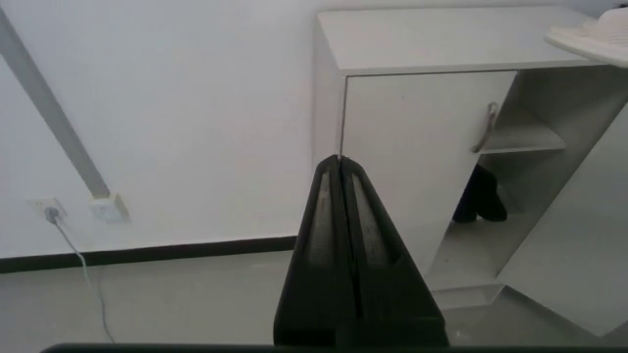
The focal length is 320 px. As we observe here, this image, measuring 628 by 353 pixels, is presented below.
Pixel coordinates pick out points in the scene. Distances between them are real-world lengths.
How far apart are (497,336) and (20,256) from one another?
171.1cm

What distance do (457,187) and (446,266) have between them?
50.6 centimetres

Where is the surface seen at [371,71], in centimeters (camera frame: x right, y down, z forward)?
(8.3, -15.7, 45.4)

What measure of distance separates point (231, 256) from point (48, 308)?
0.642 m

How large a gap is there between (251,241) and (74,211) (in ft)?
1.928

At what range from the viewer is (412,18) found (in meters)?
0.637

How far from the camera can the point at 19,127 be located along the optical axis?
0.818m

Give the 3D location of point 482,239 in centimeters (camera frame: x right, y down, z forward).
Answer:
(59.9, 20.9, 112.7)

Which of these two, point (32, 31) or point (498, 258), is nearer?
point (32, 31)

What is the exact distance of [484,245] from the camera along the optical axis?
1.116m

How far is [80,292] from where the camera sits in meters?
1.146

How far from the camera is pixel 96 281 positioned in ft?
3.846

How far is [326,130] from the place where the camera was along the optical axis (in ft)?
2.074

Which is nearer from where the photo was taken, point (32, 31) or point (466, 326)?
point (32, 31)

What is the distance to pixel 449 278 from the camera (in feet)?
3.415

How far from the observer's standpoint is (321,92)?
66.7 cm

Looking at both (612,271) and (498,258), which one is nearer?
(612,271)

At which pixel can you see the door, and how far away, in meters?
(589, 235), 0.782 meters
